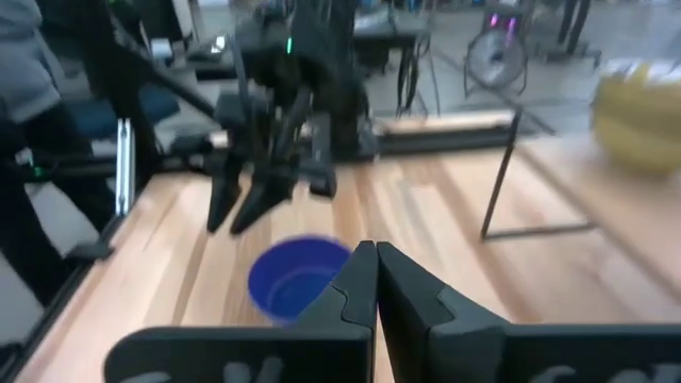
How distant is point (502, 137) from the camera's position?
683 millimetres

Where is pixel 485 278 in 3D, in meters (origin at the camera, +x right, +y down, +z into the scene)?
(0.172, 0.101, 0.412)

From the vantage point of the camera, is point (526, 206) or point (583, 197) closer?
point (583, 197)

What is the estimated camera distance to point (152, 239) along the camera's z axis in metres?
0.49

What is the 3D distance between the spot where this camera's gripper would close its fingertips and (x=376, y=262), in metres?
0.02

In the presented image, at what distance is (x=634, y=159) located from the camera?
0.30 meters

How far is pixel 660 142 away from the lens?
272 mm

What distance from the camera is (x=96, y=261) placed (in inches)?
17.97

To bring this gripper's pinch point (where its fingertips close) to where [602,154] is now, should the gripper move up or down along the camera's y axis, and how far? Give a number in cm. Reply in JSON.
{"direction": "up", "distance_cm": 5.9}

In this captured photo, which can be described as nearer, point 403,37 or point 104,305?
point 104,305

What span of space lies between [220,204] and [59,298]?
244 mm

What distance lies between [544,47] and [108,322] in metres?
5.07

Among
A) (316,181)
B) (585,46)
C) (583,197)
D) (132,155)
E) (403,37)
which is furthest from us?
(585,46)

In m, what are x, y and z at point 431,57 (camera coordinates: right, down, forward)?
(1.082, -1.641, 4.159)

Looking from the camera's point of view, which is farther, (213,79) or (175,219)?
(213,79)

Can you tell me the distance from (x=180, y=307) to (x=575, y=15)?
5.03 m

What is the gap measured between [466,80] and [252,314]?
3.74 metres

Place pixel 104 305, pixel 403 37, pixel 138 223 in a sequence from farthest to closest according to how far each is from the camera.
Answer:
pixel 403 37, pixel 138 223, pixel 104 305

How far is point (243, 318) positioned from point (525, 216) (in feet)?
1.35

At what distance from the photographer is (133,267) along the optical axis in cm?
44.6

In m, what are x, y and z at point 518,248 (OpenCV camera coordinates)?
(0.232, 0.071, 0.451)

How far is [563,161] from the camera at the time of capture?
34.1 cm

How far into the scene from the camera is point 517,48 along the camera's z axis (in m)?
3.33

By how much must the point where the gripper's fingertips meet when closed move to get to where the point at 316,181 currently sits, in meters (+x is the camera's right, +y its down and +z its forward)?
(-0.037, -0.032, 0.255)

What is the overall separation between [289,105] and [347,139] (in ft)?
0.90

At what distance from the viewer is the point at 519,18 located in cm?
388.5

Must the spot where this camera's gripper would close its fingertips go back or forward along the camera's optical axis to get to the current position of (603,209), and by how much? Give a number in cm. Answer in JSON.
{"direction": "forward", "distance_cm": 16.7}
